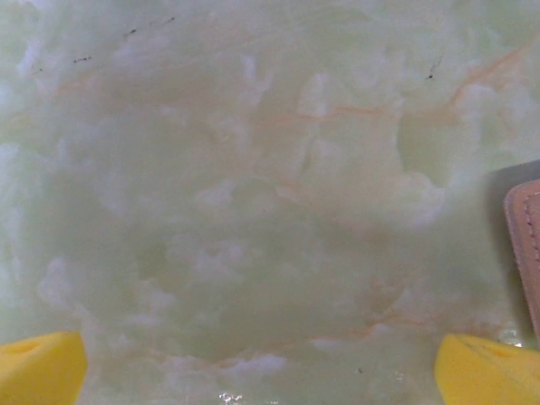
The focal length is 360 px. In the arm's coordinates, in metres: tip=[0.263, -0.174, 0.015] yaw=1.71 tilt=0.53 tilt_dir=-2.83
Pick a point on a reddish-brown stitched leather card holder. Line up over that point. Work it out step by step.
Reddish-brown stitched leather card holder: pixel (525, 204)
Spot straight below the gripper: (261, 324)
Error right in the picture ≈ 0.067 m
Error up in the picture ≈ 0.033 m
Picture right, in the arm's axes = (cos(yaw), sin(yaw)) = (cos(1.71), sin(1.71)) = (-0.139, 0.990)
Picture up, in the arm's axes = (-sin(yaw), cos(yaw)) = (-0.990, -0.139)
Move = error right × picture right + error up × picture up = 0.067 × (-0.139, 0.990) + 0.033 × (-0.990, -0.139) = (-0.042, 0.062) m
Goal = tip + move = (0.263, -0.174) + (-0.042, 0.062) = (0.221, -0.112) m
Length of the move = √((-0.042)² + 0.062²) = 0.075 m
Already lined up (within 0.02 m)? 0.075 ≥ 0.02, so no
